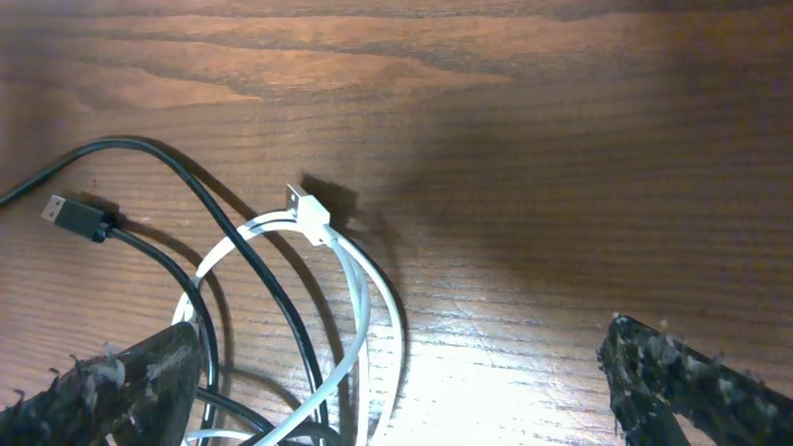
Relative to my fingertips, how far to the side is the black USB plug? Give it in millimeters. Return JSON. Use signs: + is right.
=> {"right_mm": -148}
Along the gripper's pointing direction, would the black USB plug lie beyond a 50 mm advance? Return JSON.
=> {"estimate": true}
